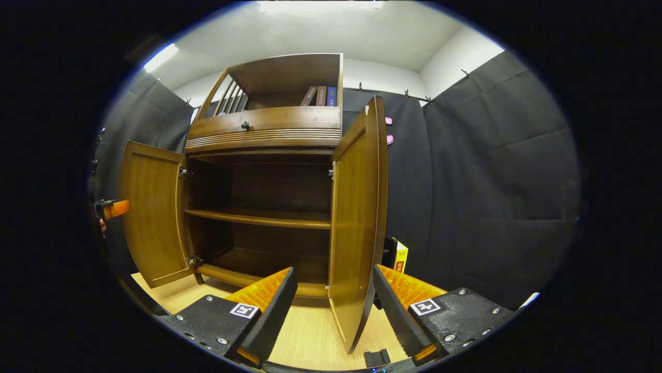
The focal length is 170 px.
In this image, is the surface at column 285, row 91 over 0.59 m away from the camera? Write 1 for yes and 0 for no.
1
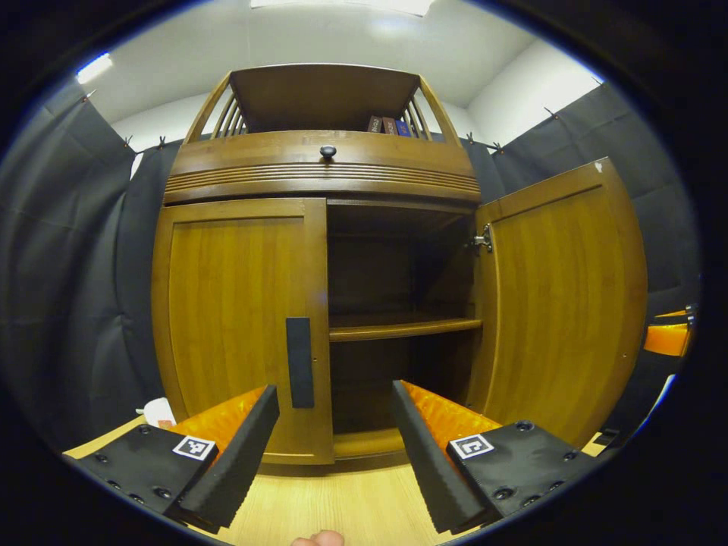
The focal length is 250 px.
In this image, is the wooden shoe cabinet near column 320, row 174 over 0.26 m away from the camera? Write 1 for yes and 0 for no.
1
